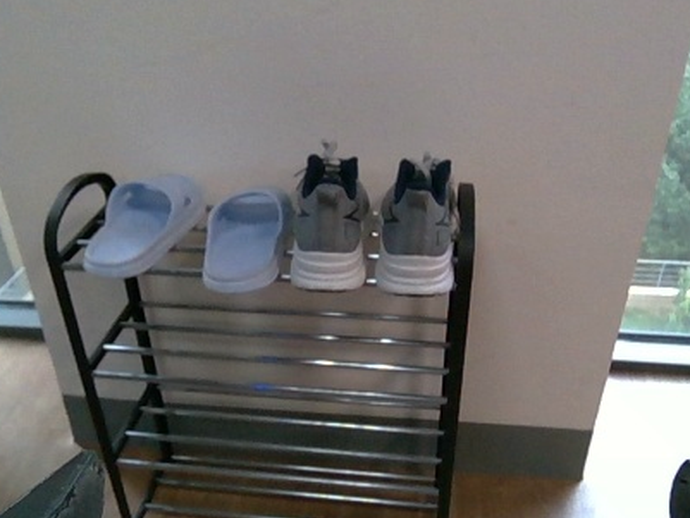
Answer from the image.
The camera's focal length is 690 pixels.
Input: Is point (160, 400) more remote from the camera than point (685, 346)?
A. No
B. Yes
Output: A
Input: Quick check: how far is point (597, 78) from point (685, 346)?
A. 81.4 cm
B. 124.9 cm
Output: A
Input: Give me the depth of point (451, 286).
A. 39.5 cm
B. 73.3 cm
Output: B
Input: Give me the range from the camera to point (357, 26).
A. 78.2 cm
B. 43.7 cm
C. 24.4 cm
D. 140.1 cm
Output: A
Input: From this vantage point, how far off is point (575, 24)?
A. 75.8 cm
B. 115.7 cm
C. 176.8 cm
Output: A
